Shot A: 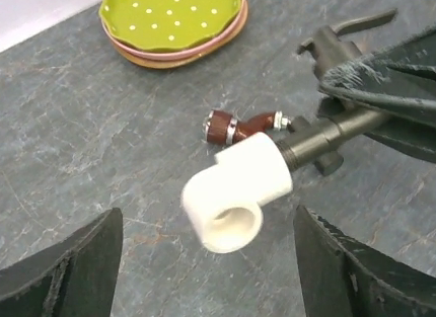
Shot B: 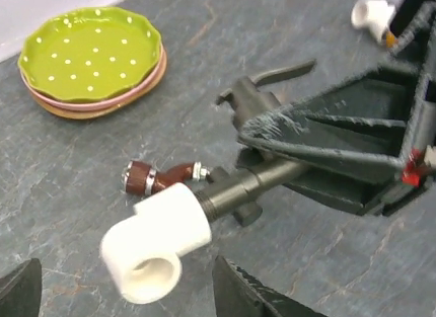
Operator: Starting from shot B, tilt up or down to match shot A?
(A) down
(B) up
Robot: A
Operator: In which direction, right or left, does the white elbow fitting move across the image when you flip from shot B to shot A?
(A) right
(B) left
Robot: A
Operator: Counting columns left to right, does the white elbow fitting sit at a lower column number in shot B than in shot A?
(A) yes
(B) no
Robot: A
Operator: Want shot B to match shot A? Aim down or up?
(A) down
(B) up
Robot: A
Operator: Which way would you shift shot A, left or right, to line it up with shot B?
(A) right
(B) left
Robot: B
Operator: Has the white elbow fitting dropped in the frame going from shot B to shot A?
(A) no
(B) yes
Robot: A
